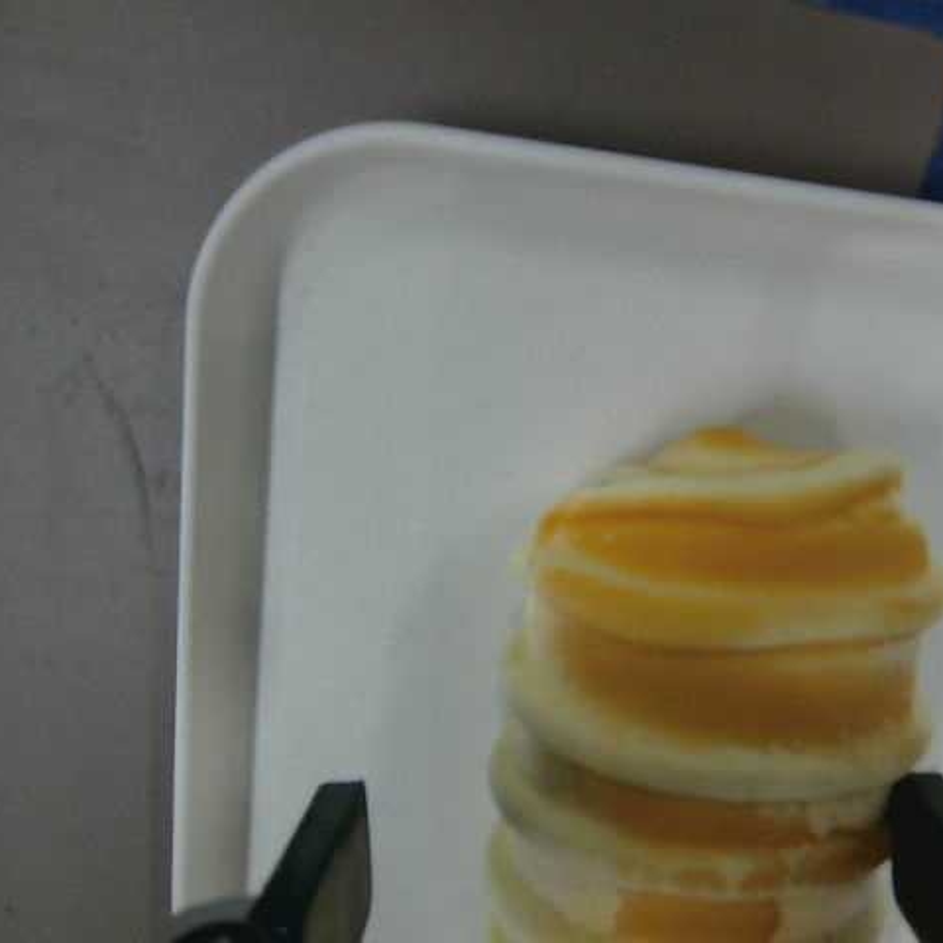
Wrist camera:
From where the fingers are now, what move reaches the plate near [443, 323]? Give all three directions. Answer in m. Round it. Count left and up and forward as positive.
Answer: (+0.03, +0.08, +0.00)
